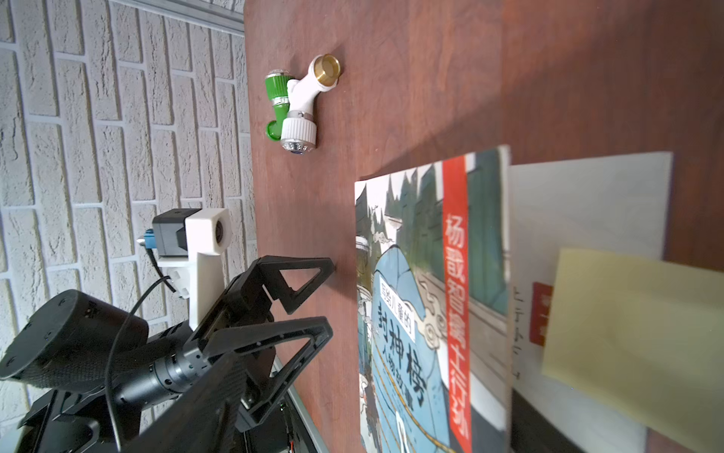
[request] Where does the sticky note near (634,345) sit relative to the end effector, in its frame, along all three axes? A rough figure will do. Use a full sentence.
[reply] From the current fingertip position, the sticky note near (634,345) is reached by moving 95 millimeters to the right, 15 millimeters up and 2 millimeters back.
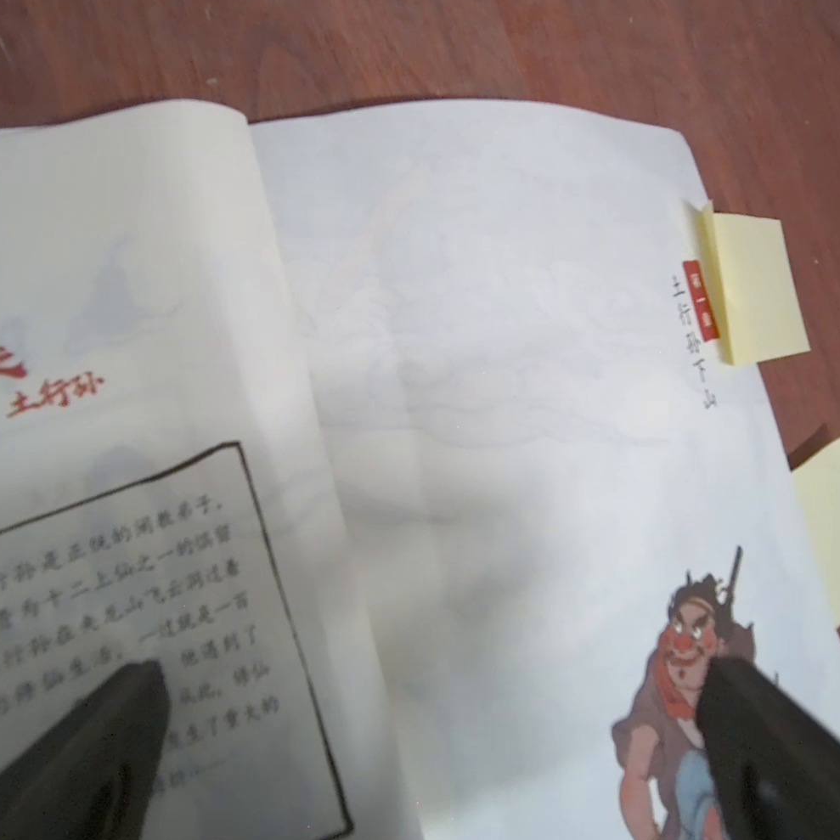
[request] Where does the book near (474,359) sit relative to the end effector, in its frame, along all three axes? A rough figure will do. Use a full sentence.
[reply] From the current fingertip position, the book near (474,359) is reached by moving 8 millimeters to the right, 23 millimeters up and 60 millimeters forward.
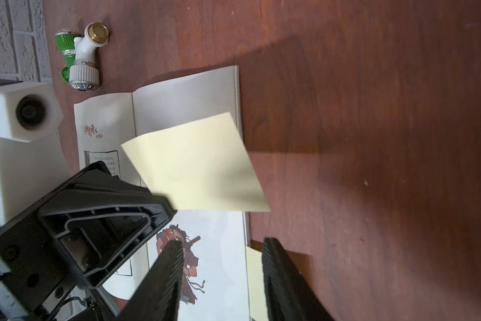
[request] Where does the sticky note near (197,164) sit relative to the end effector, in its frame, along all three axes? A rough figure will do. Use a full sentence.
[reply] From the current fingertip position, the sticky note near (197,164) is reached by moving 17 millimeters to the left, 16 millimeters up and 40 millimeters forward.
